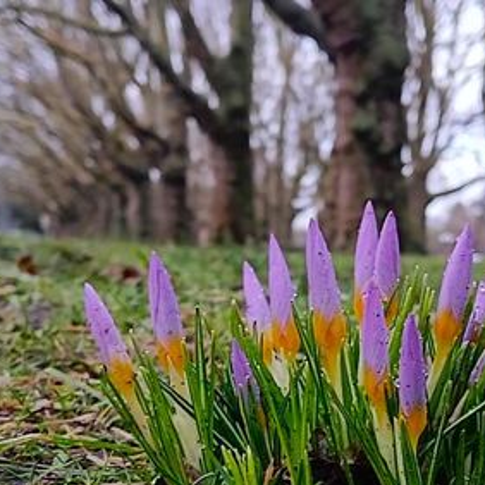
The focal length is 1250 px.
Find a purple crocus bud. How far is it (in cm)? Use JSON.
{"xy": [324, 298], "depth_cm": 38.2}
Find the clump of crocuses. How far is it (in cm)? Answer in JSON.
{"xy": [343, 386], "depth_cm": 38.0}
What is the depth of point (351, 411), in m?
0.377
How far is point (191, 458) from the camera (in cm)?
40.1
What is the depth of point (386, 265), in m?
0.391
